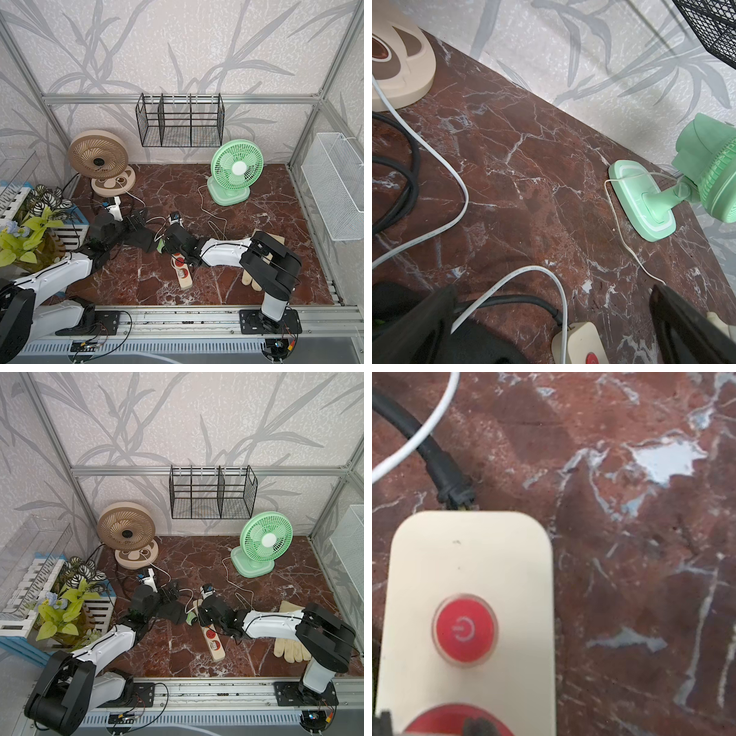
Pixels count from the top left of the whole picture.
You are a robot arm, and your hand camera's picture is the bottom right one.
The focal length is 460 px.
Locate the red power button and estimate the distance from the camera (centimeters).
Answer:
(464, 630), 12.5 centimeters

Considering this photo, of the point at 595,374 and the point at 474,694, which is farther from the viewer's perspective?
the point at 595,374

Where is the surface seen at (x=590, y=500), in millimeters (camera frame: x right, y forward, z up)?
(11, 164, 17)

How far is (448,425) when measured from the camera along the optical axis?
0.551 feet

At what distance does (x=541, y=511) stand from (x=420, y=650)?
0.062 metres

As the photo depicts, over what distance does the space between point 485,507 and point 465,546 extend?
35 millimetres

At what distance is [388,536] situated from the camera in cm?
15.9

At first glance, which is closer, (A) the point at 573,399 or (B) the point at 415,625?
(B) the point at 415,625

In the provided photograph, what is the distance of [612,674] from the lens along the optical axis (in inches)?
6.09

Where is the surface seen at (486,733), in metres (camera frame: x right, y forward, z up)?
(-0.013, 0.092, -0.031)

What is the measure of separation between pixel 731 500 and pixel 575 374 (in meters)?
0.064

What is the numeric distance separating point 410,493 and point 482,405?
0.042 m

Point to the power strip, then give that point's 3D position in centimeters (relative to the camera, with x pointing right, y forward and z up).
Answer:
(468, 556), at (-2.4, 12.9, -0.1)

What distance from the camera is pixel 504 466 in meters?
0.166

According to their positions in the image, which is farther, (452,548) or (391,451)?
(391,451)

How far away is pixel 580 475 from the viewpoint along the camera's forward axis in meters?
0.166

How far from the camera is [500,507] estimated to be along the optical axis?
0.163 meters

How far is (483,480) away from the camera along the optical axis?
0.164 metres

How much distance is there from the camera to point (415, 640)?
12.4cm
